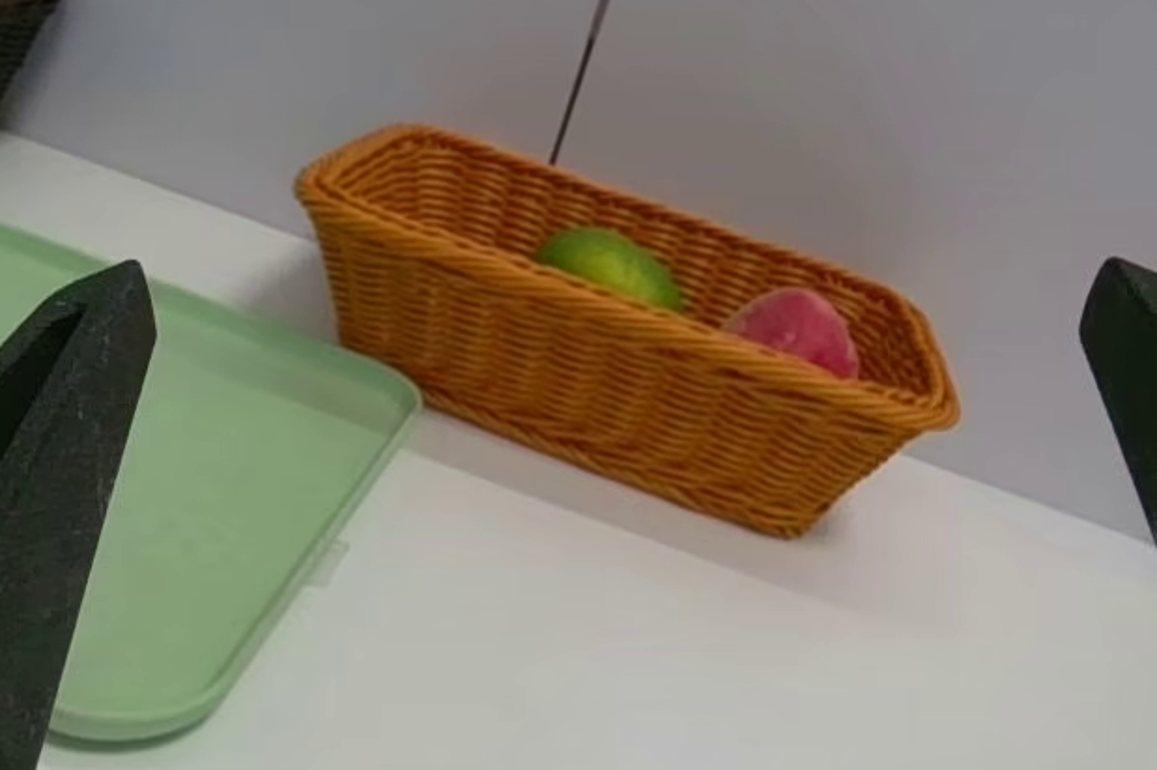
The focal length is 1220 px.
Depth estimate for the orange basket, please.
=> 19.9 inches
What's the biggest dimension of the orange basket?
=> 10.0 inches
